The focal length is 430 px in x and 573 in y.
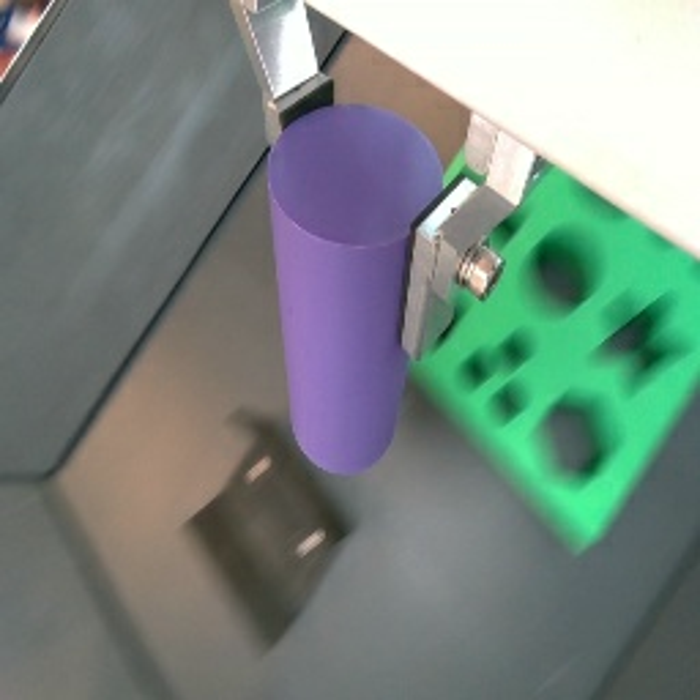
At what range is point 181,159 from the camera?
462 mm

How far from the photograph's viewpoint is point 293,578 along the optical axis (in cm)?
40.3

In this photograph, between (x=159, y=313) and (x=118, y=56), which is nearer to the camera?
(x=118, y=56)

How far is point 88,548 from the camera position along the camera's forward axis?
46.8cm

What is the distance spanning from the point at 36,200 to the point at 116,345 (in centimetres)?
13.3

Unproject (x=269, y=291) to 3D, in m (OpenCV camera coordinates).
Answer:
(-0.079, -0.048, 0.465)

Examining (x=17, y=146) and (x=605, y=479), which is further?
(x=17, y=146)

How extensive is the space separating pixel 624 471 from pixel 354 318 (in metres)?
0.289

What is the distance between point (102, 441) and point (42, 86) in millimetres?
282

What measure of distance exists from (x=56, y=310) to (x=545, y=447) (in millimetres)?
501

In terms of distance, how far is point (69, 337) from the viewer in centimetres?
46.3

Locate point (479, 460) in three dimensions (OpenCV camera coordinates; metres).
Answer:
(0.125, 0.076, 0.386)

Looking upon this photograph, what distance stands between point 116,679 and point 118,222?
347 millimetres

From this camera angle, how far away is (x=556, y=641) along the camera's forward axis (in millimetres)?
349

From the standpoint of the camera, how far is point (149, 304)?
1.582 feet

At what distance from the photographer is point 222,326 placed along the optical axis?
47.1 centimetres

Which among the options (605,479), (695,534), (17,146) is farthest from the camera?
(17,146)

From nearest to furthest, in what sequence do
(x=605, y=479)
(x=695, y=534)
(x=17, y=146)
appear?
1. (x=605, y=479)
2. (x=695, y=534)
3. (x=17, y=146)

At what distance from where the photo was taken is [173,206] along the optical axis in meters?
0.469

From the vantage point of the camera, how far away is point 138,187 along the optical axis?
17.87 inches

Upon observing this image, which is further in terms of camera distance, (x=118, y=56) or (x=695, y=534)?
(x=118, y=56)

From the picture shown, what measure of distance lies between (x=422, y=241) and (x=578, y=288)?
33.6 cm

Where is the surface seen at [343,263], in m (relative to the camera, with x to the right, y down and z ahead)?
(0.000, -0.017, 0.111)
